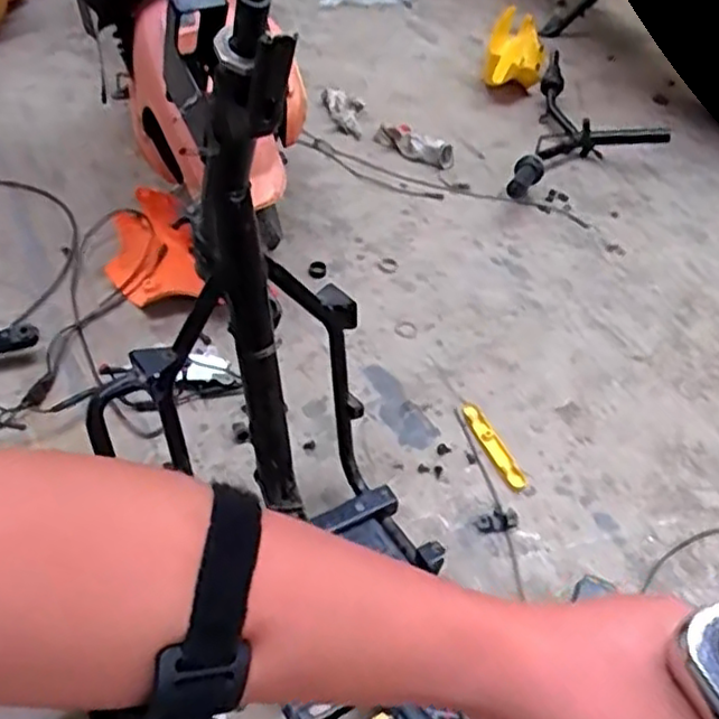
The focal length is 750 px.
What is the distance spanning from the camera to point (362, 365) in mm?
1144

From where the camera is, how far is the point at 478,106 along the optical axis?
168.3 cm

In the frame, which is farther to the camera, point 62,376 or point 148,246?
point 148,246

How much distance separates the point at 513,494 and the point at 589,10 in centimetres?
160.8

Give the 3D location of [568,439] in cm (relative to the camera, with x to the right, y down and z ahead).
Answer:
(29.3, 11.2, 104.9)

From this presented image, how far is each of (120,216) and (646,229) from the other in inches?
38.18

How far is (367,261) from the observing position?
129.5 cm

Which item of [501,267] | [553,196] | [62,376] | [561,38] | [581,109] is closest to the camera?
[62,376]

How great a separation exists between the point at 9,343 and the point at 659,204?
4.026ft

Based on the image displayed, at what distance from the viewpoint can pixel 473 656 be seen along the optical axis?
288 mm

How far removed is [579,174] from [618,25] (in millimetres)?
732

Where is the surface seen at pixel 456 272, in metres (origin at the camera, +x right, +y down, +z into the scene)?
(0.168, -0.150, 1.294)

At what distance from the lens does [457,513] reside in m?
0.96

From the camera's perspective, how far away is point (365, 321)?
118.5 cm

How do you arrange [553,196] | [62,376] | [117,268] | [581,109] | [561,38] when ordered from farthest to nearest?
[561,38]
[581,109]
[553,196]
[117,268]
[62,376]

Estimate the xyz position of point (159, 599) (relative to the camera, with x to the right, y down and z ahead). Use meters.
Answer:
(-0.069, 0.083, 0.260)

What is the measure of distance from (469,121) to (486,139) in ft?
0.29

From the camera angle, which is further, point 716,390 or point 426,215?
point 426,215

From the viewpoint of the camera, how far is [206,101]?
1.971ft

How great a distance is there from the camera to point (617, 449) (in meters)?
1.04

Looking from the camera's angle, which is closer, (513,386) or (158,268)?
(513,386)

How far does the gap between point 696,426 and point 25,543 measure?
1027 millimetres

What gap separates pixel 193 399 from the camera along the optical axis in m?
1.05
